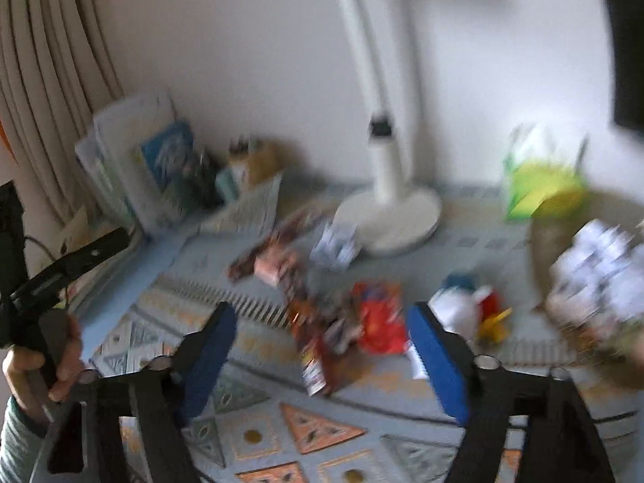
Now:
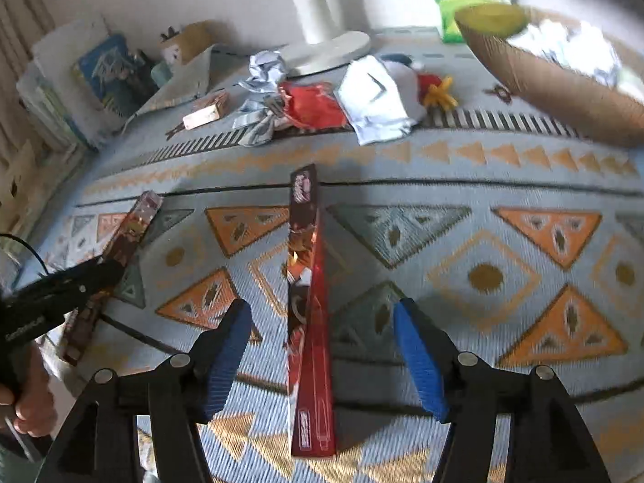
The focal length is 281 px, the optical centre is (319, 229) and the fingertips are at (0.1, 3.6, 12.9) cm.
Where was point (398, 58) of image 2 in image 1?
[463, 282]
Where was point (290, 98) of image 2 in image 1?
[366, 313]
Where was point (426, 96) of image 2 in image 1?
[482, 323]
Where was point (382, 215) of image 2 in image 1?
[422, 449]
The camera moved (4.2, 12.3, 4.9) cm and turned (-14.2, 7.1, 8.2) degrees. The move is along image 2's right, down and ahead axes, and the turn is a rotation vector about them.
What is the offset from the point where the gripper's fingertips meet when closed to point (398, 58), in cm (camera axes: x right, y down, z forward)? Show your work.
Same point in image 1: (463, 282)
Lens distortion: too large to triangulate
Depth ≈ 20.5 cm
Right of the camera ≈ 6.9 cm
Down from the camera ≈ -14.9 cm
Offset = (right, down, depth) − fingertips = (6.9, -14.9, 20.5) − (0.1, 3.6, 12.9) = (6.8, -18.5, 7.6) cm
Between the fingers? no
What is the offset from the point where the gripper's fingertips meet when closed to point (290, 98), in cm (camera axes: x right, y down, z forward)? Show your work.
Same point in image 1: (366, 313)
Lens distortion: too large to triangulate
Depth ≈ 21.8 cm
Right of the camera ≈ -2.4 cm
Down from the camera ≈ -11.1 cm
Offset = (right, down, depth) − fingertips = (-2.4, -11.1, 21.8) − (0.1, 3.6, 12.9) = (-2.5, -14.7, 8.9) cm
Between the fingers? no
